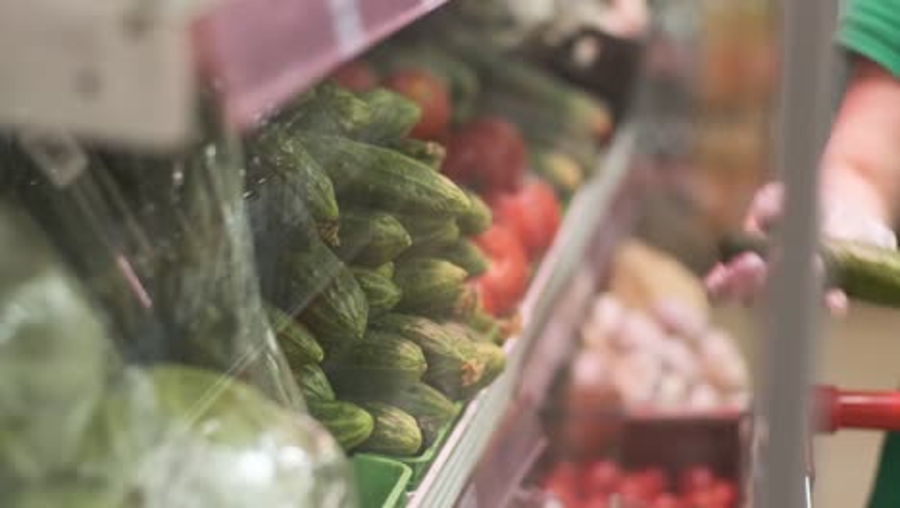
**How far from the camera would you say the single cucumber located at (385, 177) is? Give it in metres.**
1.45 m

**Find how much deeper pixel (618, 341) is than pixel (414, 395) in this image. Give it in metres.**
0.77 m

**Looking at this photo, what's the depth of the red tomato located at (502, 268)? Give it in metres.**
1.67 m

